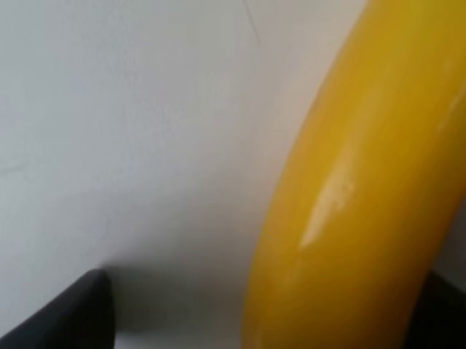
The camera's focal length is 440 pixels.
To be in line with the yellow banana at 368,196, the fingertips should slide 2.4 cm right.
